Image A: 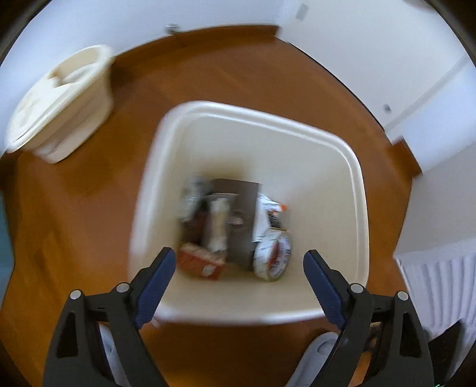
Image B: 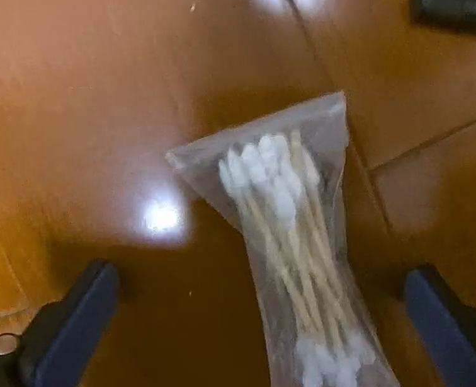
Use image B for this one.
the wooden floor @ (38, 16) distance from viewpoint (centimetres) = 11.5
